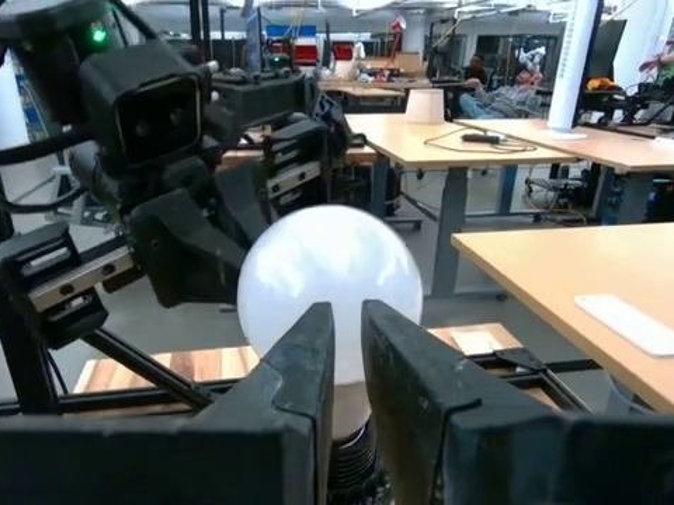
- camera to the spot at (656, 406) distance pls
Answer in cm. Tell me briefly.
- The estimated depth of the spot at (656, 406) from the camera is 63 centimeters.
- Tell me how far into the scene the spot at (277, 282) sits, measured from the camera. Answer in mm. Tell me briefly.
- The distance from the camera to the spot at (277, 282) is 124 millimeters.
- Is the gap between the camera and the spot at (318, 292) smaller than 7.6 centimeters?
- Nope
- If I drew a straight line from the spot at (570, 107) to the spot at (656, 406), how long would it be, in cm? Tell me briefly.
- distance from the spot at (570, 107) to the spot at (656, 406) is roughly 248 centimeters
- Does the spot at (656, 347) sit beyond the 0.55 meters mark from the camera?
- Yep
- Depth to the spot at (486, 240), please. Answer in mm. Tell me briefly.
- In camera coordinates, the spot at (486, 240) has a depth of 1142 millimeters.
